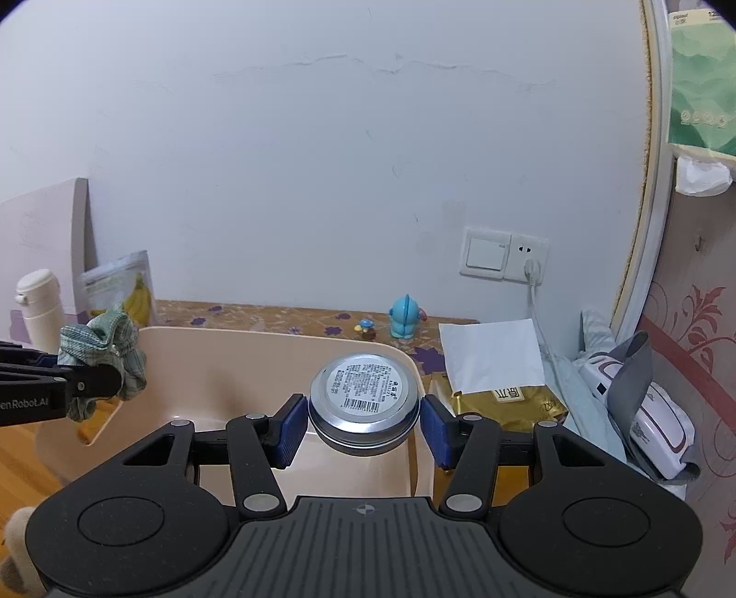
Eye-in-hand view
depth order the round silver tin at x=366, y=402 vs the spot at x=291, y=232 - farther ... spot at x=291, y=232
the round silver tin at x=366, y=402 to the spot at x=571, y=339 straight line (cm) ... 70.9
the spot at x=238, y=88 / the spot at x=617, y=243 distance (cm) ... 79.4
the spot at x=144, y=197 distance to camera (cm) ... 55.3
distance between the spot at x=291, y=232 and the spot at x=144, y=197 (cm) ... 32.6
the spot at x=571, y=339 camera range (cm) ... 67.2
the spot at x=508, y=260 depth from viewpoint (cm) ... 59.4
